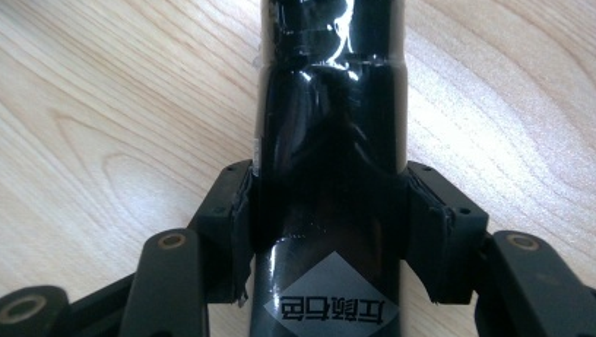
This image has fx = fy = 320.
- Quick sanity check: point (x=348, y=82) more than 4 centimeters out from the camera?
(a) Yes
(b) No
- a
